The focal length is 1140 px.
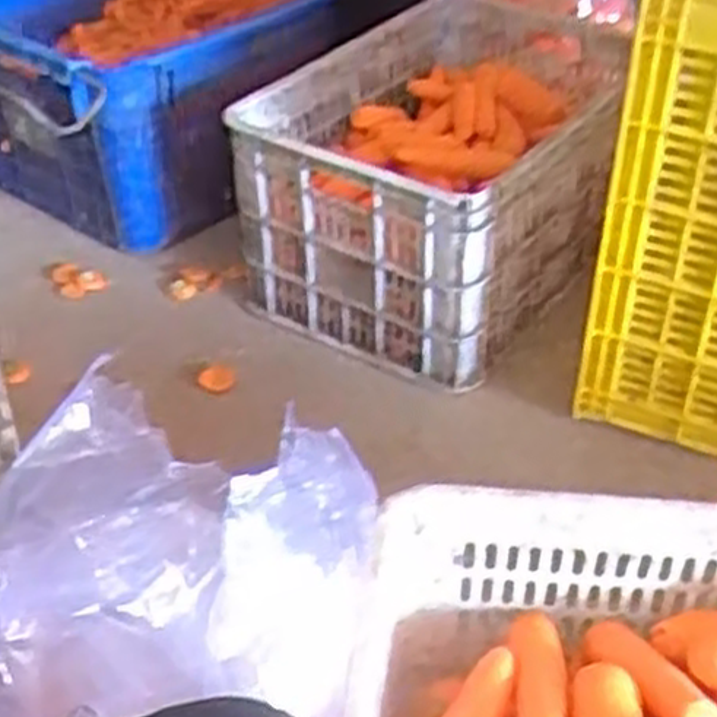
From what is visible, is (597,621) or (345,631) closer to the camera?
(345,631)

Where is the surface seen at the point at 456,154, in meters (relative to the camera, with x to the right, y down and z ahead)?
(0.123, -0.255, 1.426)

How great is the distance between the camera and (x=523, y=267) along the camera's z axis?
4.481ft

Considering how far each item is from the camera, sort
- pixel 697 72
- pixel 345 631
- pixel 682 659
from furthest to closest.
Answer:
1. pixel 697 72
2. pixel 682 659
3. pixel 345 631

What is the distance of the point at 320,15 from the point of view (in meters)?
1.51

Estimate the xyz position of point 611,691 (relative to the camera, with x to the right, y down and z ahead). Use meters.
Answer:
(0.168, 0.221, 0.747)

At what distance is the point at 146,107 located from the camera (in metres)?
1.42

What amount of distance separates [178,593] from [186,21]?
129.1 cm

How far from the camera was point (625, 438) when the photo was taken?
4.171 feet

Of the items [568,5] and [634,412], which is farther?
[568,5]

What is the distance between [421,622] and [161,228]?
83.5 centimetres

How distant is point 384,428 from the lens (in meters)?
1.33

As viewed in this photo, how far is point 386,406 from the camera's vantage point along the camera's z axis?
1355mm

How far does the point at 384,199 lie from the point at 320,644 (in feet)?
2.27

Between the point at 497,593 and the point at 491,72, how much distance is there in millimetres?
910

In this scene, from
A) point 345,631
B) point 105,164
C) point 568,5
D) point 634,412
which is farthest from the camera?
point 568,5

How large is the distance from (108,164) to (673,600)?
3.111ft

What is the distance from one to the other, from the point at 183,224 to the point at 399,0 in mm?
458

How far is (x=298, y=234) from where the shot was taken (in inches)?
54.48

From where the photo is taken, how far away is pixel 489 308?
1.31m

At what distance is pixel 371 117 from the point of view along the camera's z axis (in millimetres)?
1540

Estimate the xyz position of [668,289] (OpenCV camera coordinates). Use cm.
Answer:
(32.0, -7.1, 116.2)
